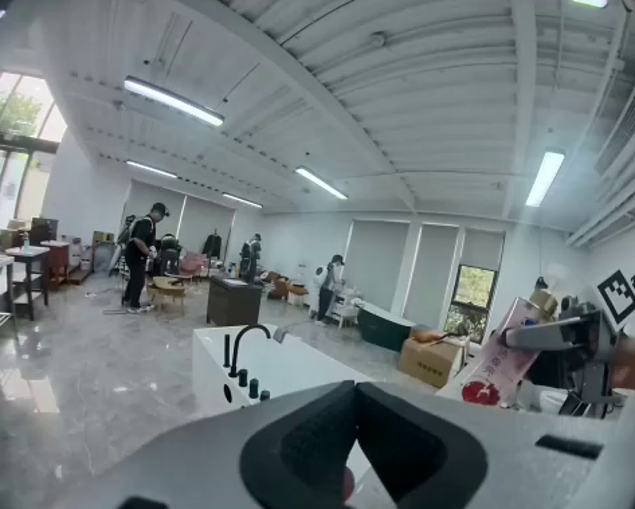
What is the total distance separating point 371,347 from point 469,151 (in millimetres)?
3481

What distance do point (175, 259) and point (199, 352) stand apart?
5034 millimetres

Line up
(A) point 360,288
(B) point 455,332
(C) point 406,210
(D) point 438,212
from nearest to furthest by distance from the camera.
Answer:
(B) point 455,332 < (D) point 438,212 < (C) point 406,210 < (A) point 360,288

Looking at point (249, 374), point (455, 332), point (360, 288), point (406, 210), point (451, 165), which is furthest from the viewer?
point (360, 288)

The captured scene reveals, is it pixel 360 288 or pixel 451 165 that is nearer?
pixel 451 165

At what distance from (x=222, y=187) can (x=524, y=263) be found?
7.407 meters

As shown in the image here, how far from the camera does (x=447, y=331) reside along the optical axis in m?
3.367

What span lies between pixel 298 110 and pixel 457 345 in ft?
11.621

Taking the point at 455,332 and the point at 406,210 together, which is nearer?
the point at 455,332

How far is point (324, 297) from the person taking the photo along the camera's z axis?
14.333 ft

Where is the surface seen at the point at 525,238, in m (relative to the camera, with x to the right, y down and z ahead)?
(3.870, -0.470, 2.626)

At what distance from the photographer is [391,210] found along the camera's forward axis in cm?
447.1

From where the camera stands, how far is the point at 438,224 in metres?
3.899

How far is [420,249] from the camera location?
13.387ft

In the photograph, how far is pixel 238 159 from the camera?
3.996 m

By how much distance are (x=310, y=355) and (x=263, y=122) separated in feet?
9.723

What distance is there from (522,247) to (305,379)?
430.2cm

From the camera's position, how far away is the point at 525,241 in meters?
2.616

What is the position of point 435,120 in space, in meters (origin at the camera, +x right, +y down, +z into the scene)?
(1.181, -1.502, 1.772)

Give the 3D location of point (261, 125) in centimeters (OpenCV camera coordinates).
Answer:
(-84.3, -183.2, 272.1)

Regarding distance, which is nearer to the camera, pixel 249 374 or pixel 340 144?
pixel 249 374

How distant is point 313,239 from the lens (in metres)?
5.986

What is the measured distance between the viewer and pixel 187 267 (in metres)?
5.734
